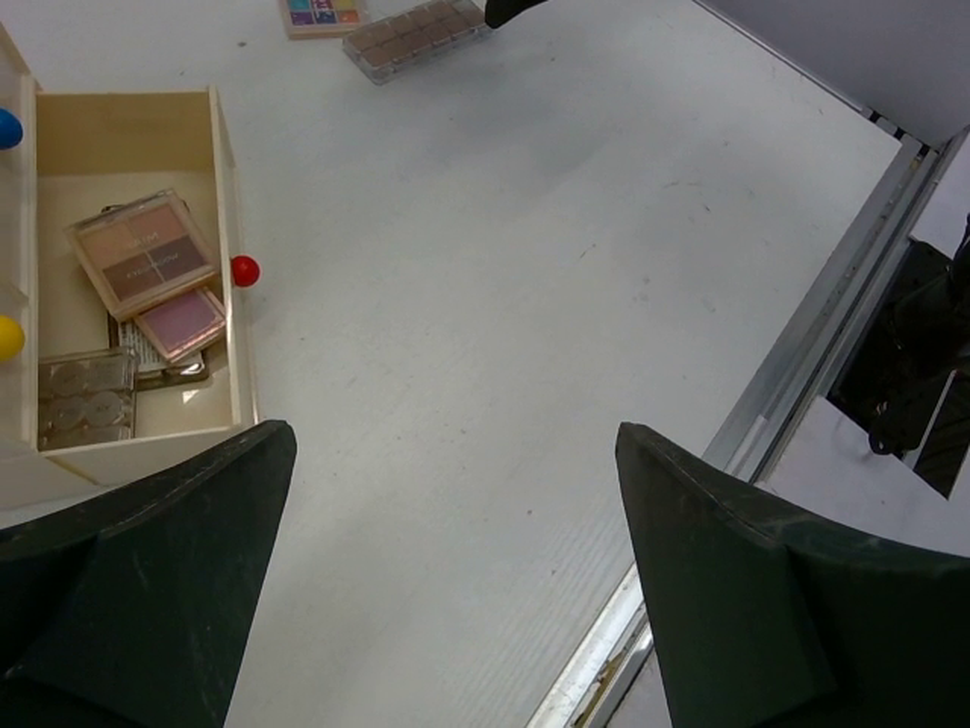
Quick one: lateral offset from the jaws to the palette at (143, 251)? Reply in plain English.
Answer:
Maybe 195 millimeters to the left.
Side offset from my fingertips to the red knob? Reply in plain English.
Answer:
Around 133 millimeters to the left.
Find the depth of the red knob. Reply in plain English.
Answer:
I'd say 355 millimeters.
400 millimeters forward along the gripper axis — would that still leave it short of the palette at (143, 251)? Write 1 for yes and 0 for no.
Answer:
0
